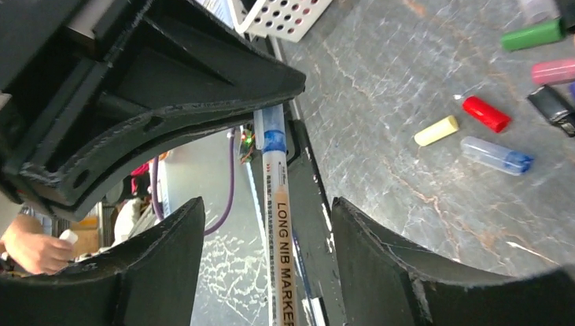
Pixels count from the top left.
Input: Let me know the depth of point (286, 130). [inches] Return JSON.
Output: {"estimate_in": 16.5}
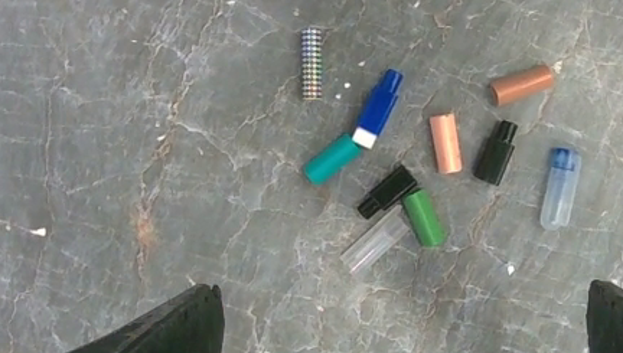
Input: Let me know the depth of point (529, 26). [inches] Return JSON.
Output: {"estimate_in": 12.4}
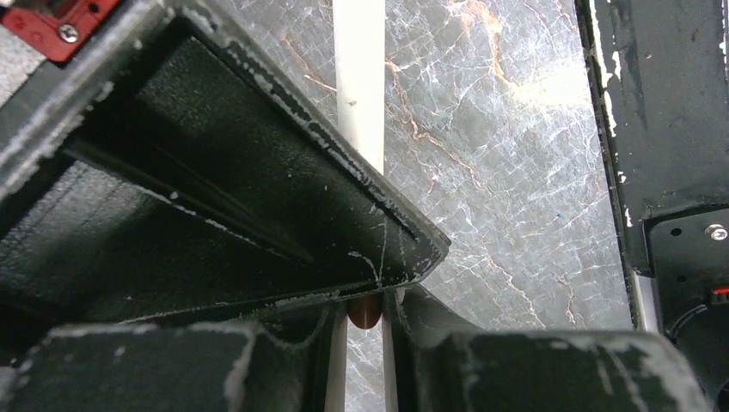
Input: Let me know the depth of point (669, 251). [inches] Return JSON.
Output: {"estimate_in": 10.1}
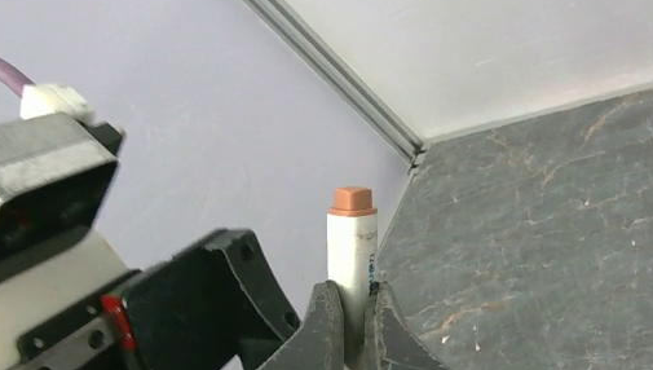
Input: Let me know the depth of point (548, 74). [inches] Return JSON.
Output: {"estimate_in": 27.1}
